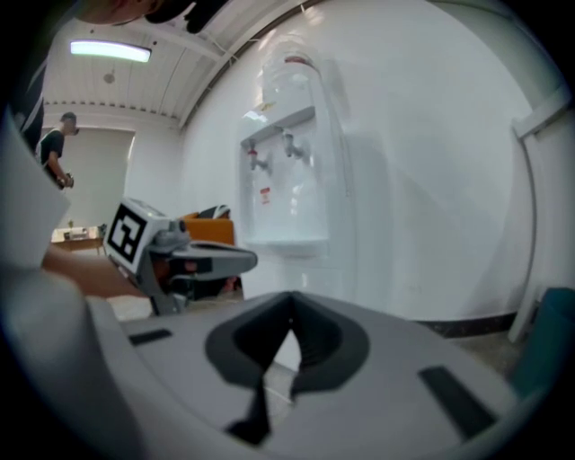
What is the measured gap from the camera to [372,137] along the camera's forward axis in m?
0.398

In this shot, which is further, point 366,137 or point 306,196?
point 366,137

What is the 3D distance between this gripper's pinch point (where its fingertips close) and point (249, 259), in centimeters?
7.2

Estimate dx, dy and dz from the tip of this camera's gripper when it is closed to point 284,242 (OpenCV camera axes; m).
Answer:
(-0.006, -0.020, 0.159)

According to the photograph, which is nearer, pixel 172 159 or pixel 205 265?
pixel 205 265

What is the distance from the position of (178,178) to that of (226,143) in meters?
2.199

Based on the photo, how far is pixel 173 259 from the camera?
0.121m

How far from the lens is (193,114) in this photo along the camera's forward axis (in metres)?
2.004

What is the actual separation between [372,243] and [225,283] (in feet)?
1.512

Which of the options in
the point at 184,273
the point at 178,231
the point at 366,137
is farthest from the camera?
the point at 366,137

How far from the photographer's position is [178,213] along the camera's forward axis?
2282mm

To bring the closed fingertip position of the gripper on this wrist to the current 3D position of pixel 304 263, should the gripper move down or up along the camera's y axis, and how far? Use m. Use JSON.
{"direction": "down", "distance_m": 0.024}

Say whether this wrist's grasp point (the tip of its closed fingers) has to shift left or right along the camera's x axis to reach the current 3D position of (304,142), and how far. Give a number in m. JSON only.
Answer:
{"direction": "right", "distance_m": 0.039}

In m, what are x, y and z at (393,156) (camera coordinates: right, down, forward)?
(0.353, -0.236, 0.365)

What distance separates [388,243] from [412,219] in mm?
112

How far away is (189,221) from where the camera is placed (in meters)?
0.698

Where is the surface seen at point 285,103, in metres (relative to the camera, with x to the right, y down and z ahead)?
(-0.014, -0.302, 0.266)

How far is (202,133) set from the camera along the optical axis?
4.781 ft

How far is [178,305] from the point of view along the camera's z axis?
12.6cm

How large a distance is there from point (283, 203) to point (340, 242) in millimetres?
163

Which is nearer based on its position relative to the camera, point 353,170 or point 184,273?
point 184,273

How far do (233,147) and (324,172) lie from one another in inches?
39.72

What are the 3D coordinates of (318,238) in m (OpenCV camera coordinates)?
(0.053, 0.025, 0.254)

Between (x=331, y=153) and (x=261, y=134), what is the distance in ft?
0.711

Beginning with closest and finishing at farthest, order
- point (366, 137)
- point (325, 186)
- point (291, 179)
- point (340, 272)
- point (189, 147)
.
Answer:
1. point (325, 186)
2. point (340, 272)
3. point (291, 179)
4. point (366, 137)
5. point (189, 147)

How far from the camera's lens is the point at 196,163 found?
1534 millimetres

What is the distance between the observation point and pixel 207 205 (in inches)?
49.79
